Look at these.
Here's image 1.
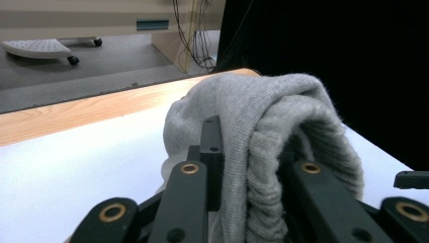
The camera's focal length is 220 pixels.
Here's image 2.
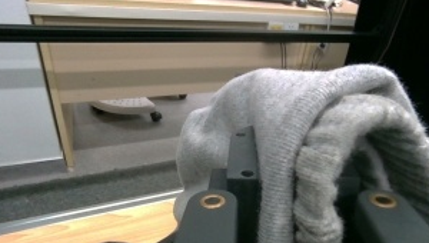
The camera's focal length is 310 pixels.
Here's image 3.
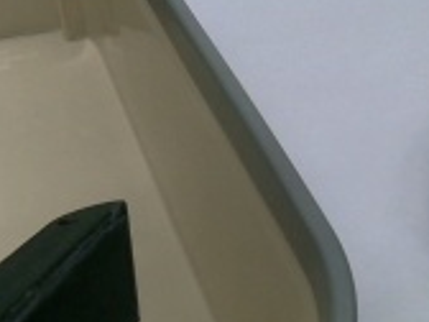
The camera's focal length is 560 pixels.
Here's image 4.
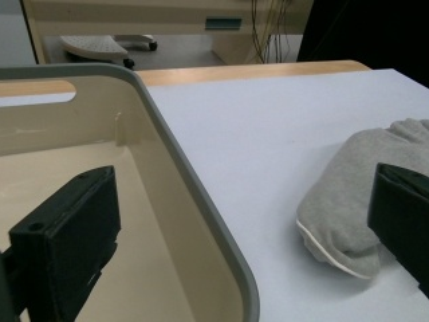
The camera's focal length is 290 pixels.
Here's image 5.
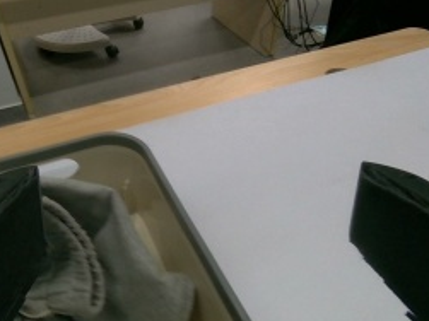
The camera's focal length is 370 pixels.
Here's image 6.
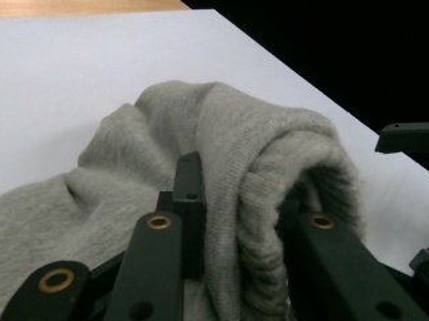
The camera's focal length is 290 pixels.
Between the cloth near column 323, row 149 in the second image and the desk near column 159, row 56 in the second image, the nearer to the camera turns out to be the cloth.
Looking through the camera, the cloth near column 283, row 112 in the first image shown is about 0.08 m away.
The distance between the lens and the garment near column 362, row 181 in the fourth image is 0.26 m.
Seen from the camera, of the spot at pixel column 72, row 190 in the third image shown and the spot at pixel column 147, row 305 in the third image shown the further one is the spot at pixel column 72, row 190 in the third image shown.
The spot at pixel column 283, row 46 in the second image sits 1.55 m from the camera.
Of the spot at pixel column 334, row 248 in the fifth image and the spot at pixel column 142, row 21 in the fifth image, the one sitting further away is the spot at pixel column 142, row 21 in the fifth image.
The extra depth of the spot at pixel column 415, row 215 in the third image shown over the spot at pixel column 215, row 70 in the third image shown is 0.08 m.
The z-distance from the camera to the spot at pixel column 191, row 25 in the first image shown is 1.52 m.
